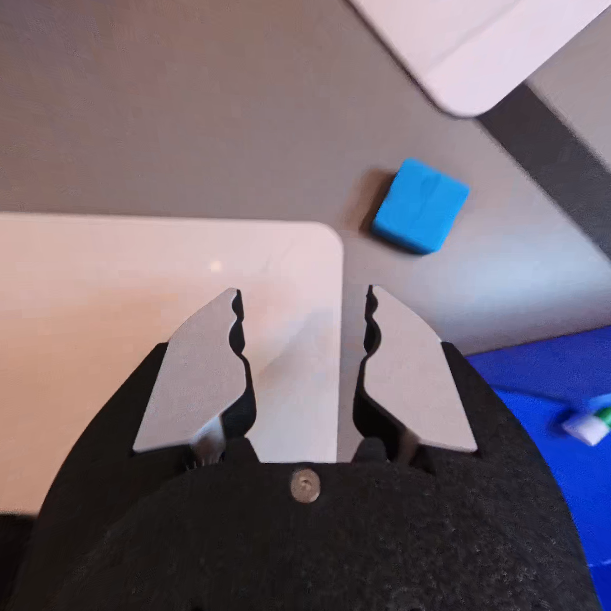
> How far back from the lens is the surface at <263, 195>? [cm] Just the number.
19.0
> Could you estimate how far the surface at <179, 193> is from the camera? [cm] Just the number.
18.9
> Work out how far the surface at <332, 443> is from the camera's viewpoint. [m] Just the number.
0.198
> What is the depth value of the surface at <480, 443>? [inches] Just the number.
2.4
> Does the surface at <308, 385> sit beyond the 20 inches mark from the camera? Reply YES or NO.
NO
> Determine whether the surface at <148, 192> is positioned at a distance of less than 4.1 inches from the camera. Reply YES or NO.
NO
